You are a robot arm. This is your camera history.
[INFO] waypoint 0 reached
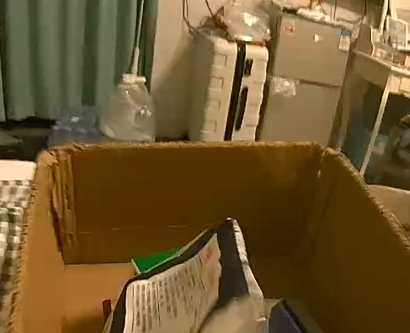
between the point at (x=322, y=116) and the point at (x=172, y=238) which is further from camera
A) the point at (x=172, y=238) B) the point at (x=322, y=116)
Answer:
B
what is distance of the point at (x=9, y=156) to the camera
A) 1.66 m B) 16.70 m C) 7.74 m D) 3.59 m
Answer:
A
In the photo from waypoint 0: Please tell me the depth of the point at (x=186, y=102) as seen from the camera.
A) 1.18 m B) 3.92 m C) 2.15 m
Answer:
C
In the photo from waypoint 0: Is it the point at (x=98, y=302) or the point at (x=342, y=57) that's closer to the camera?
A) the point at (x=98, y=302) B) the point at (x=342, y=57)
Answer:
A
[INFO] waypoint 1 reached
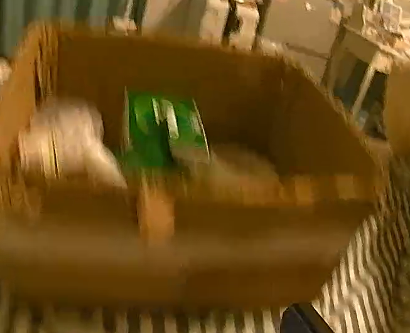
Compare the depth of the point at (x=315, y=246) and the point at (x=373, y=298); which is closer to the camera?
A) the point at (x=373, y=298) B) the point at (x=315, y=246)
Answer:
B
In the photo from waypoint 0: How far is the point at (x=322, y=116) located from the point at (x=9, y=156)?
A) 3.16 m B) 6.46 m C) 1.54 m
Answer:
C
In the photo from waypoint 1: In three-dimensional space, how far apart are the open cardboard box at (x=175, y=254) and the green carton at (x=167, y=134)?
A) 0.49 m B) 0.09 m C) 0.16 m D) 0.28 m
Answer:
C
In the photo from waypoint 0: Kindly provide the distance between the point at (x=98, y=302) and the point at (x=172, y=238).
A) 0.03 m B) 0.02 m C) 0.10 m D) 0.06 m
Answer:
C
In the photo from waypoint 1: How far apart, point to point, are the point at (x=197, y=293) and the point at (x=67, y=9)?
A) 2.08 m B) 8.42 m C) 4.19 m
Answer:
A
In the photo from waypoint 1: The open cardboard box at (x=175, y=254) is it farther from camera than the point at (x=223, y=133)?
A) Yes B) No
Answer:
B
